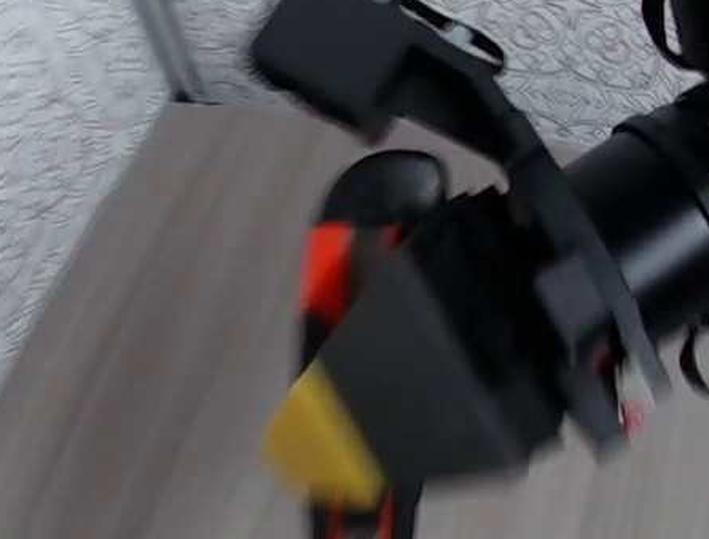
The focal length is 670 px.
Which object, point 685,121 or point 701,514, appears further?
point 701,514

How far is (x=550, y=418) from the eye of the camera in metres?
0.16

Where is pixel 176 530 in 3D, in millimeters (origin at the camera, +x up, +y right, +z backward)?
(-173, -118, -415)

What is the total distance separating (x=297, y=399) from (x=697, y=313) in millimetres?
107

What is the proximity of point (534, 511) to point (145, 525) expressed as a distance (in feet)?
0.85

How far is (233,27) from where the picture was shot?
651 millimetres

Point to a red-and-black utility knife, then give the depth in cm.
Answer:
(329, 267), 18.6 cm

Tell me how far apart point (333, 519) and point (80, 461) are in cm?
34.1

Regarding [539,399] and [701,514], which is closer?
[539,399]

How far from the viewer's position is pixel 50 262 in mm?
580

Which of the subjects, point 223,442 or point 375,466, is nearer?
point 375,466

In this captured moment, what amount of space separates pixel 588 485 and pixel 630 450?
38 mm

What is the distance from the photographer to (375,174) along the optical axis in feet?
0.62

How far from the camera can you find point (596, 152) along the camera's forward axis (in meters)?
0.18

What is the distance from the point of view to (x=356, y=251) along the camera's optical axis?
18.4 centimetres

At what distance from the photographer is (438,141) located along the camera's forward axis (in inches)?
22.93

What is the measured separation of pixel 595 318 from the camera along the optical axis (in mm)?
136

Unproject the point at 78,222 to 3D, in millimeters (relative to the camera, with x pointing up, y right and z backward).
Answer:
(49, -264, -611)
